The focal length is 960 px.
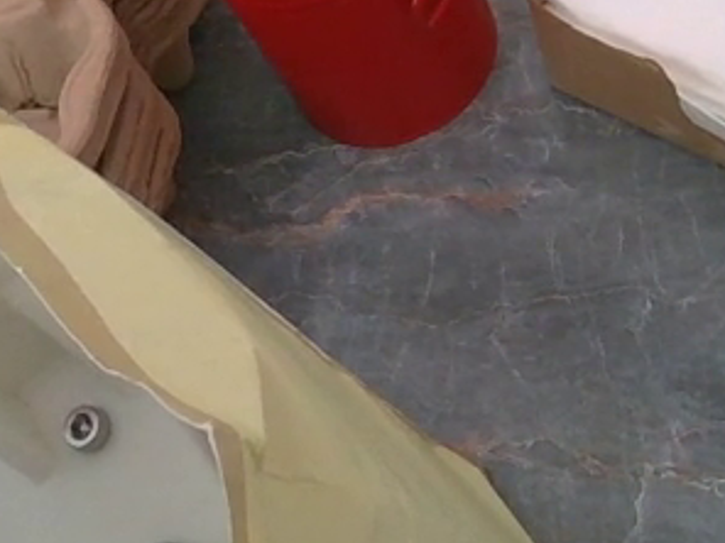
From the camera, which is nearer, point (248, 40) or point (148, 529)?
point (148, 529)

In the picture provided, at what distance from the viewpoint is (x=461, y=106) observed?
1.298ft

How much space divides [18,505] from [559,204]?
0.28m

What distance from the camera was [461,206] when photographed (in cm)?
38.1

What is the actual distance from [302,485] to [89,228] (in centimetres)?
3.6

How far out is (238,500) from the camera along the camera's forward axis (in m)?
0.09

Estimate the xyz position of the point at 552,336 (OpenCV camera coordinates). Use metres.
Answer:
(0.067, 0.023, 0.349)

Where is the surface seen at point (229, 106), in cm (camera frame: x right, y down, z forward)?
(-6.3, -7.7, 44.1)

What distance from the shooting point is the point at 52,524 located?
11.4 cm

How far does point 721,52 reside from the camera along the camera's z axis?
0.32m

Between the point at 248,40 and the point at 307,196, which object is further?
the point at 248,40

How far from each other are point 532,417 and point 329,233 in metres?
0.11

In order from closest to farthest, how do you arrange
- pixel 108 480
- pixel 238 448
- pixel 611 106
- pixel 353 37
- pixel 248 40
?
pixel 238 448
pixel 108 480
pixel 353 37
pixel 611 106
pixel 248 40

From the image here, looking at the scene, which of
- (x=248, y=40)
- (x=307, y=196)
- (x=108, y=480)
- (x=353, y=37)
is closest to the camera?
(x=108, y=480)

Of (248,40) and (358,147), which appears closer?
(358,147)

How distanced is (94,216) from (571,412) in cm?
26.1

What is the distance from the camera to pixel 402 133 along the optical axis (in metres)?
0.40

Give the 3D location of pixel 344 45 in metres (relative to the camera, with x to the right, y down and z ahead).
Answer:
(-0.007, -0.081, 0.341)

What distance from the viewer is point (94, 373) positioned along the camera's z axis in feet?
0.37

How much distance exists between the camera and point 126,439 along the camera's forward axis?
0.364 ft

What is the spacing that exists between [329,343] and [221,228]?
0.255ft

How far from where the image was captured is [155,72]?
424mm

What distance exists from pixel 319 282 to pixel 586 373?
111mm
